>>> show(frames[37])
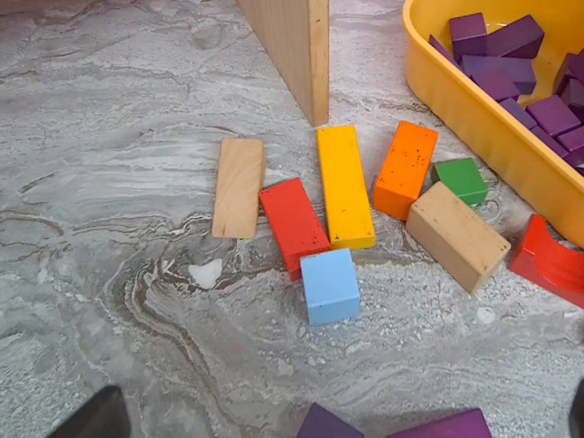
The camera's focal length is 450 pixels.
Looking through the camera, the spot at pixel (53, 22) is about 17.3 in away.
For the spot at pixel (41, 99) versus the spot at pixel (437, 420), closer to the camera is the spot at pixel (437, 420).
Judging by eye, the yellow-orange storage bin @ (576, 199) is 9.9 in from the camera.
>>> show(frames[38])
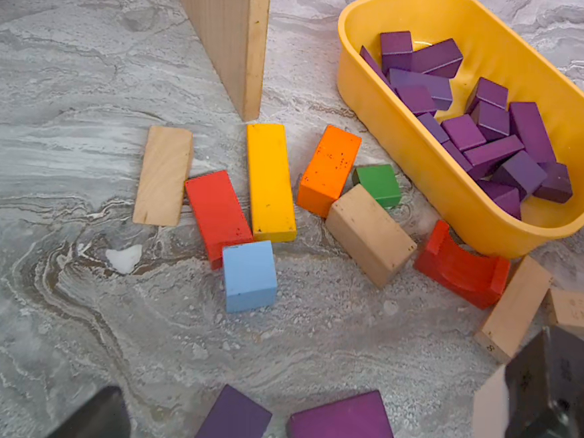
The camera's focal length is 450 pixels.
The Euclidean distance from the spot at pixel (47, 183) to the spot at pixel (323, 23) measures 11.1 in.
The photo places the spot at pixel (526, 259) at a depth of 12.8 in.
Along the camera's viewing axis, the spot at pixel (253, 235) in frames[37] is 12.3 in out.
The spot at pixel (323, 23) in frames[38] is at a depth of 17.6 in.
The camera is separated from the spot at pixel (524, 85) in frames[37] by 13.6 in.
